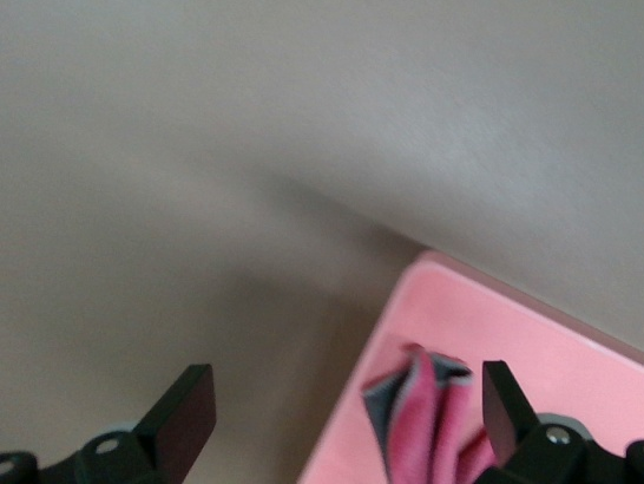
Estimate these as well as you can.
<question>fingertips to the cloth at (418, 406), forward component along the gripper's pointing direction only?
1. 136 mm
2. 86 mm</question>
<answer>1.</answer>
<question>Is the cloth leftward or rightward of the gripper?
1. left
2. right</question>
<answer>2.</answer>
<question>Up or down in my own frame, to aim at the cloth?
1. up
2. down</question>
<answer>2.</answer>
